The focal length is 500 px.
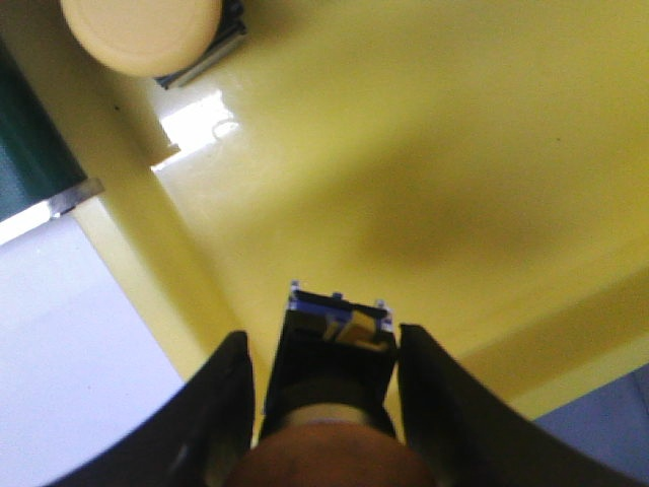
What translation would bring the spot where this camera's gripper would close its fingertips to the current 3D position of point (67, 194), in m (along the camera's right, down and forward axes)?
(-0.076, -0.043, 0.029)

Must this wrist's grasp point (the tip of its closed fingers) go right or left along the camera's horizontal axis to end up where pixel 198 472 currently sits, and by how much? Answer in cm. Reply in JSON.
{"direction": "left", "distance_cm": 2.0}

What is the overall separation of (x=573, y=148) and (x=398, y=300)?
10.3 cm

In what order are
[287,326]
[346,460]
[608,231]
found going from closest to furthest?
[346,460] < [287,326] < [608,231]

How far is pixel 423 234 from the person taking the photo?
227mm

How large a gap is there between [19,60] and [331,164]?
0.118 metres

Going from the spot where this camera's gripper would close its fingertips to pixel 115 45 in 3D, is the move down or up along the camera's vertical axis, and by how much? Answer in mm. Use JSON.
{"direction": "up", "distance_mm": 80}

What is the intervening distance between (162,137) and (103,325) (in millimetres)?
90

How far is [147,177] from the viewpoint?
0.679 feet

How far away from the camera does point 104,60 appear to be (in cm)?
13.1

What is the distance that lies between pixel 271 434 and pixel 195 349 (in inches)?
4.55

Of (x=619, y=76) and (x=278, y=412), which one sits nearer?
(x=278, y=412)

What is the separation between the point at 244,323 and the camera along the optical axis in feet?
0.752

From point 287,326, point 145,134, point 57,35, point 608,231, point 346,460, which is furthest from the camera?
point 608,231

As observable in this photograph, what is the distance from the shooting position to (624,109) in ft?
0.721

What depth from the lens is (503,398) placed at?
0.220m

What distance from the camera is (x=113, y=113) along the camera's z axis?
198 millimetres

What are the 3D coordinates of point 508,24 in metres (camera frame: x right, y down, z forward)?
(0.078, -0.086, 0.209)

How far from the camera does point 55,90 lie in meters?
0.161

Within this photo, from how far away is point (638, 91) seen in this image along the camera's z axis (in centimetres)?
21.8

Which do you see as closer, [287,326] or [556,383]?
[287,326]

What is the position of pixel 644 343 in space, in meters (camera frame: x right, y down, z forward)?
(0.136, 0.047, 0.212)

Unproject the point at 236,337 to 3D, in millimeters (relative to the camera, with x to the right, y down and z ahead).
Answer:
(-18, 23, 109)

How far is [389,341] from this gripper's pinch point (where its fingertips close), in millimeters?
15

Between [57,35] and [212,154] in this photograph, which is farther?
[212,154]

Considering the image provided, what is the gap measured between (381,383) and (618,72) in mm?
181

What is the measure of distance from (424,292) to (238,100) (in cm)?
12.0
